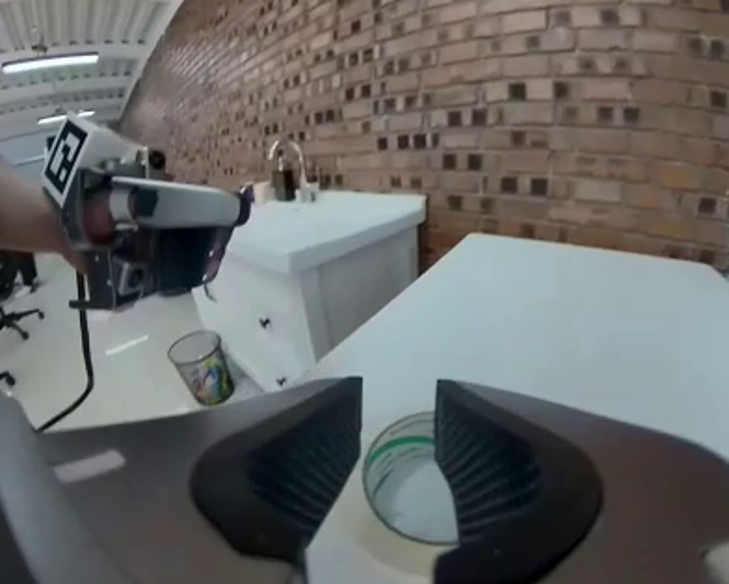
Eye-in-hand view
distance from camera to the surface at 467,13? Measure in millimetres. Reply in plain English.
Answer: It's about 483 millimetres away.
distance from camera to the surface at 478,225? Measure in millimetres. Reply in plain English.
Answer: It's about 736 millimetres away.
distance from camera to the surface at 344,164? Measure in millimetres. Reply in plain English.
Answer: It's about 962 millimetres away.
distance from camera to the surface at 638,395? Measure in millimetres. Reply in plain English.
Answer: It's about 207 millimetres away.
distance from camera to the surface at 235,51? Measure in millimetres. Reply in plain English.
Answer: It's about 1140 millimetres away.
